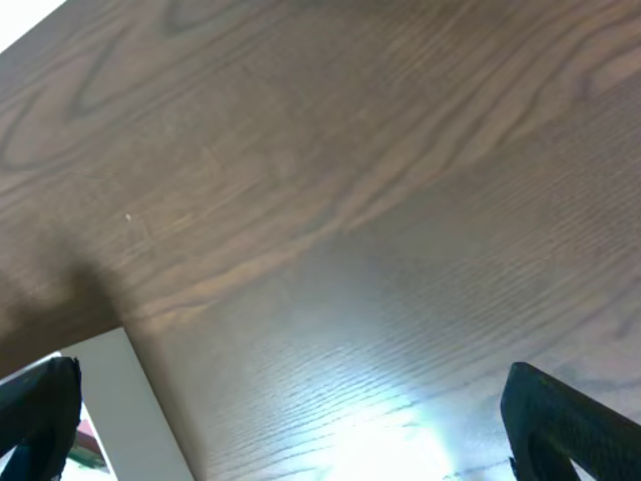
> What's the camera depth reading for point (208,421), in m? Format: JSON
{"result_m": 0.416}
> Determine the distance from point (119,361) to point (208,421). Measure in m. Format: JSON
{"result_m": 0.104}
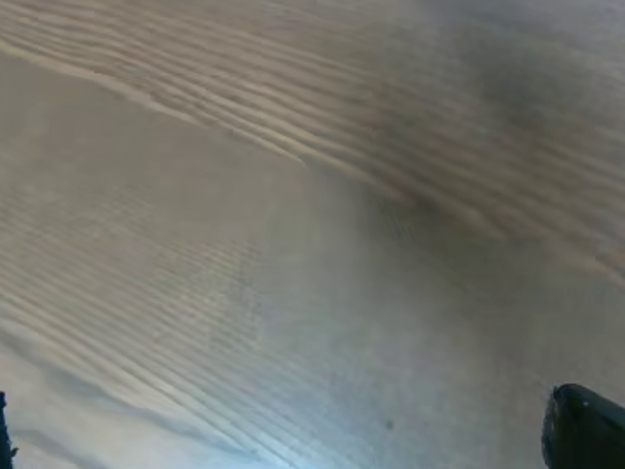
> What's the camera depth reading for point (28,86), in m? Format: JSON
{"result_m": 0.425}
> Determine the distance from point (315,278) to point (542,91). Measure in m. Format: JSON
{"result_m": 0.195}
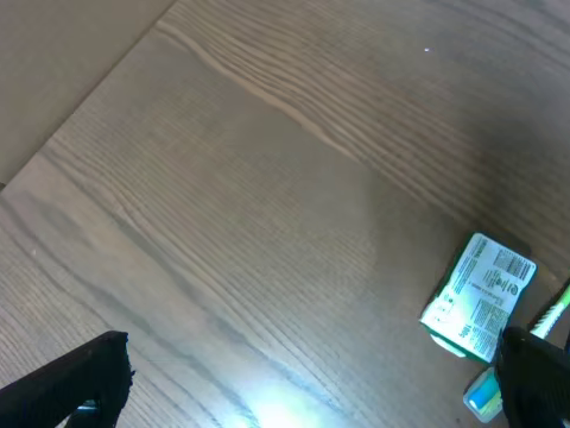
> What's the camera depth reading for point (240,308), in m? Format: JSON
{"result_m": 0.351}
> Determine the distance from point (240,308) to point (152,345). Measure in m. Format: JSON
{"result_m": 0.088}
